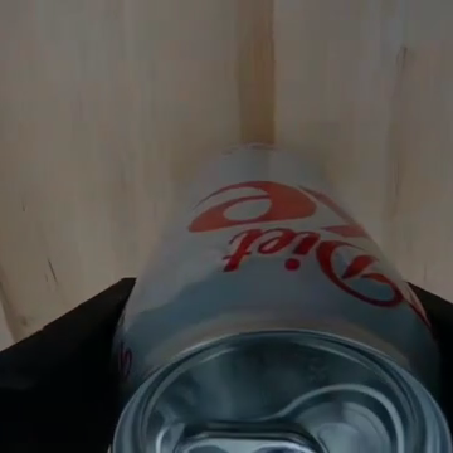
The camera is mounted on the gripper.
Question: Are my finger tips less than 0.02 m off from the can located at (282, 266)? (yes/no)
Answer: No.

